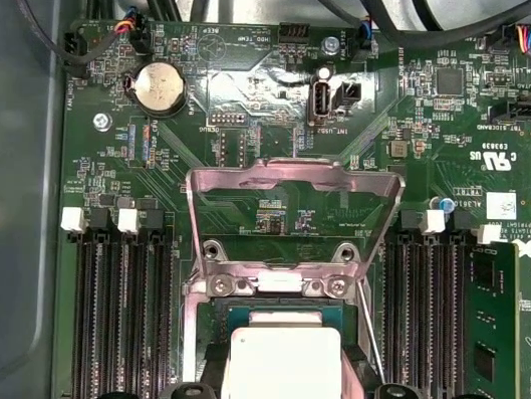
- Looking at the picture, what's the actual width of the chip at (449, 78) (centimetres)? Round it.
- 1 cm wide.
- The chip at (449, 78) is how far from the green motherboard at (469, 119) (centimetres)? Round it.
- I get 2 cm.
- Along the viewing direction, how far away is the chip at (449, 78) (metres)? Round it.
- Estimated at 0.17 m.
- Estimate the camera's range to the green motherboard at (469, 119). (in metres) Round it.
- 0.17 m or so.
